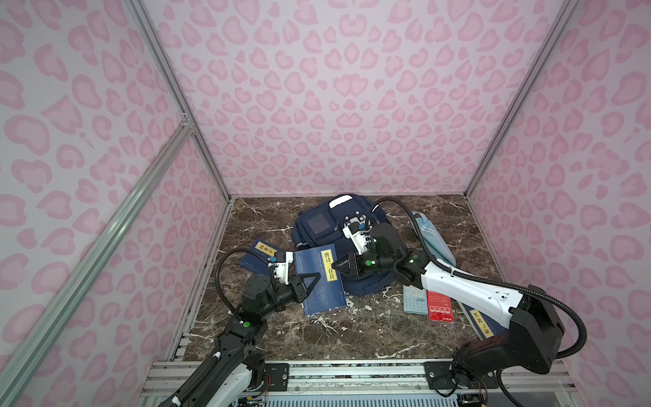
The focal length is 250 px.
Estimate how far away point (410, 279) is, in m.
0.582
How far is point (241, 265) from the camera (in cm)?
99.1
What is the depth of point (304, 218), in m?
1.066
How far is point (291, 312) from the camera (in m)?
0.876
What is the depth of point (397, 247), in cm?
61.9
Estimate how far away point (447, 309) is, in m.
0.868
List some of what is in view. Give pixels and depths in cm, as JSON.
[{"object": "aluminium base rail", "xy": [405, 375], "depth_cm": 76.4}]
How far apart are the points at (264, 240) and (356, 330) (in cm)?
51.5
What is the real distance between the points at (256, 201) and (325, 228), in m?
0.398
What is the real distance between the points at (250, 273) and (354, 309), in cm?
41.4
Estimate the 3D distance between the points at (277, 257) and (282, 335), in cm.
30.5
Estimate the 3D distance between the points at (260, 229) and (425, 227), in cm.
71.0
